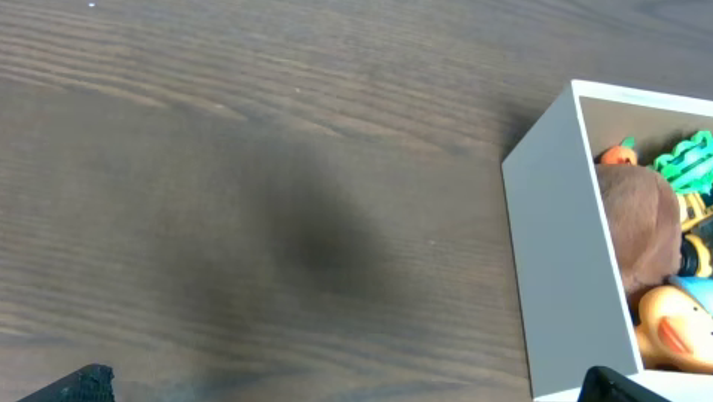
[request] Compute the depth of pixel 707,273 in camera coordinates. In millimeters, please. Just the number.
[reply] 329
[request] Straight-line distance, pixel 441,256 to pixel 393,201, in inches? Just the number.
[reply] 2.1
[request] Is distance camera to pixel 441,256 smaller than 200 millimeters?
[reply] no
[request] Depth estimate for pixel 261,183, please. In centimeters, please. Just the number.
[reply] 35.2
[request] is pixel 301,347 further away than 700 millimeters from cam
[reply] no
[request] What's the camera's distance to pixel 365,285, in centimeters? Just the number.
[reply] 33.1
